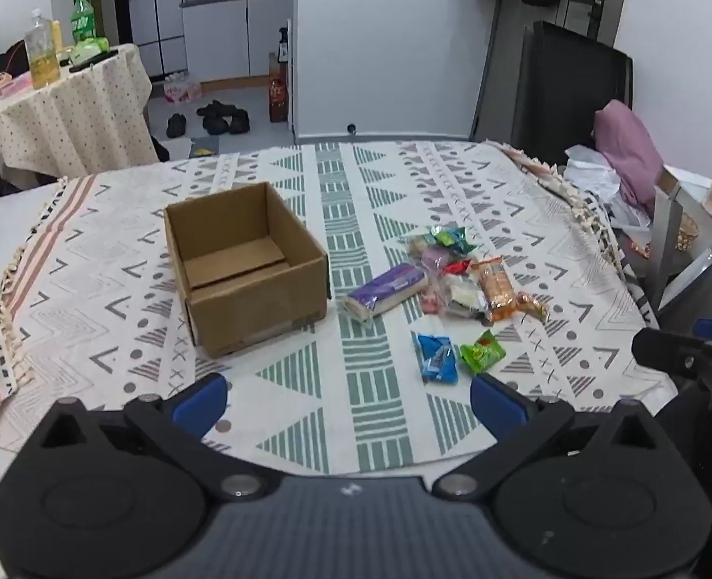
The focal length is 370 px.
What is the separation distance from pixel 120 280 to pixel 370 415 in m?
0.42

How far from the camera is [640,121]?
0.74 m

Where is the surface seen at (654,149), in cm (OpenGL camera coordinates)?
(84.0, 39.1, -73.3)

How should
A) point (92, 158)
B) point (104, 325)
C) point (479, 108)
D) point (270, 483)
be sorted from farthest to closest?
point (479, 108), point (92, 158), point (104, 325), point (270, 483)

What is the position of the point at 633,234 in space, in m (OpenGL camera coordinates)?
(0.674, 0.132, -0.707)

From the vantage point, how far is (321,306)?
0.43 meters

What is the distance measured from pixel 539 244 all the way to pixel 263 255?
461 mm

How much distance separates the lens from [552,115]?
0.76 m

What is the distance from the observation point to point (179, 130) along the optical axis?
185.8 cm

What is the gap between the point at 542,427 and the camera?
77 millimetres

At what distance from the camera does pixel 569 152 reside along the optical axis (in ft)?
2.47

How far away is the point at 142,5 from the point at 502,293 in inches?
139.10

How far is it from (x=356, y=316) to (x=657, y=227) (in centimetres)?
54.0

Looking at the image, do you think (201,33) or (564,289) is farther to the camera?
(201,33)

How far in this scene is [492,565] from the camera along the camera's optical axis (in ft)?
0.13

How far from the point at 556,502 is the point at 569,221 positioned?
682 mm

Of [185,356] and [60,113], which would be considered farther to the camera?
[60,113]

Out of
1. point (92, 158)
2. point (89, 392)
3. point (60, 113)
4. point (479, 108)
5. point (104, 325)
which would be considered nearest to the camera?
point (89, 392)

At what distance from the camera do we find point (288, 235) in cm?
47.9

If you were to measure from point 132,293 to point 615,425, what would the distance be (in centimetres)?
55.3

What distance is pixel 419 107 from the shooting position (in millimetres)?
1695

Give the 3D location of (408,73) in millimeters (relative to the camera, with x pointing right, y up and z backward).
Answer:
(253, 1031, -1550)

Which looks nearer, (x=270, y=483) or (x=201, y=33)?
(x=270, y=483)
